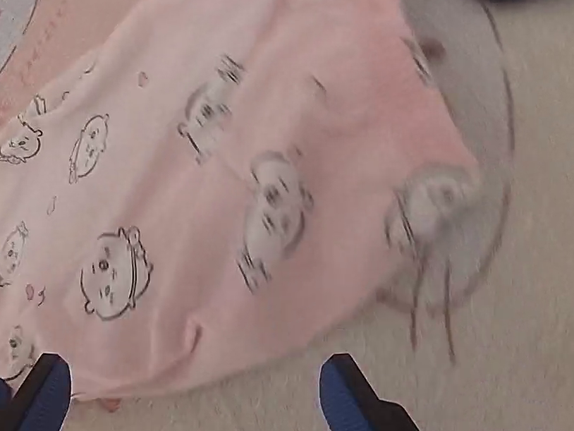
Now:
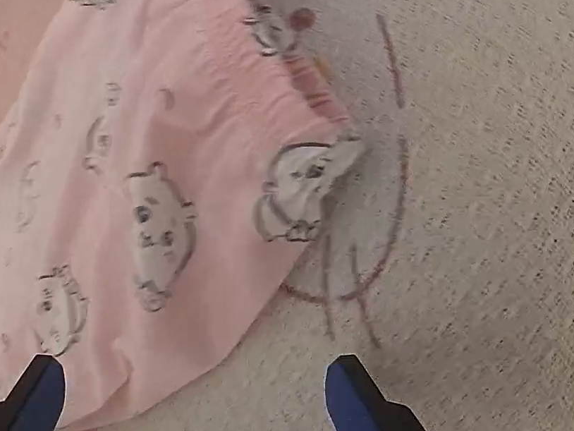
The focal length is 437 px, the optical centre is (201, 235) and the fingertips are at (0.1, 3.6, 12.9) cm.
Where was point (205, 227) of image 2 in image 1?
[321, 221]
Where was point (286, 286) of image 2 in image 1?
[380, 292]
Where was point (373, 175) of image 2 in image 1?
[477, 211]
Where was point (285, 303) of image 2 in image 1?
[374, 307]
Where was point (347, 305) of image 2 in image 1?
[434, 319]
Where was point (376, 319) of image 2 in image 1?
[457, 335]
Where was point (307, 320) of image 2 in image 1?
[392, 325]
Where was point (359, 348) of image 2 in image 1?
[435, 357]
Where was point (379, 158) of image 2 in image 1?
[484, 197]
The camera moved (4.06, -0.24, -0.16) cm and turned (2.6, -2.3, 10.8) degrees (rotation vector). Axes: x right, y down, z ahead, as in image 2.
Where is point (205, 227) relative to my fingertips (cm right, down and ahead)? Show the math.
Match in image 1: (321, 221)
Lens distortion: small
Corrected for the turn = (321, 221) rotated by (-2.6, 2.3, -10.8) degrees = (337, 217)
Parallax in x = 337 - 205 = 132 px
Pixels from centre = 337 - 201 = 136 px
Depth = (focal length * move right - pixels from centre * move ahead) / parallax = (437 * 4.06 - 136 * (-0.16)) / 132 = (1774.22 - (-21.76)) / 132 = 1795.98 / 132 = 13.6 cm
Right of the camera = (x - centre x) * depth / focal length = (205 - 201) * 13.6 / 437 = 0.1 cm
Down from the camera = (y - centre y) * depth / focal length = (227 - 235) * 13.6 / 437 = -0.2 cm
Offset = (right, down, depth) - fingertips = (0.1, -0.2, 13.6) - (0.1, 3.6, 12.9) = (0.0, -3.8, 0.7) cm
Would closing now pinch that exact spot? no
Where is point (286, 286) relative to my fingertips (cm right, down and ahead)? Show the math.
Match in image 1: (380, 292)
Lens distortion: too large to triangulate
Estimated depth ≈ 13.5 cm
Right of the camera = (x - centre x) * depth / focal length = (286 - 201) * 13.5 / 437 = 2.6 cm
Down from the camera = (y - centre y) * depth / focal length = (286 - 235) * 13.5 / 437 = 1.6 cm
Offset = (right, down, depth) - fingertips = (2.6, 1.6, 13.5) - (0.1, 3.6, 12.9) = (2.5, -2.0, 0.6) cm
Would closing now pinch that exact spot? no
